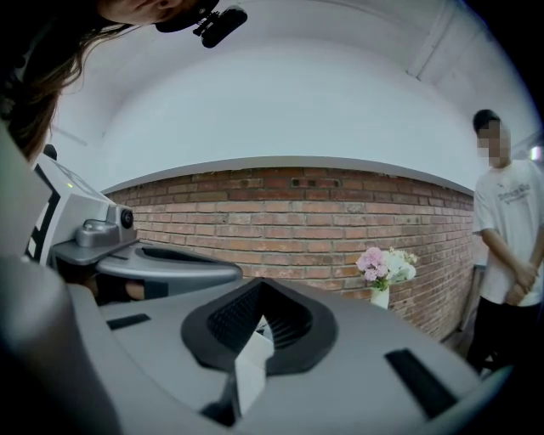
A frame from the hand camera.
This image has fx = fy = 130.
Input: What's the z-distance of the point at [294, 131] from the camera?
Output: 452 mm
Input: How far is the point at [314, 209] from where the picture was taken?
Output: 546 mm
Input: What distance separates the point at [376, 206] from the point at [296, 187]?
Output: 413 mm
Input: Depth reading at the point at [296, 187]?
Output: 566 mm
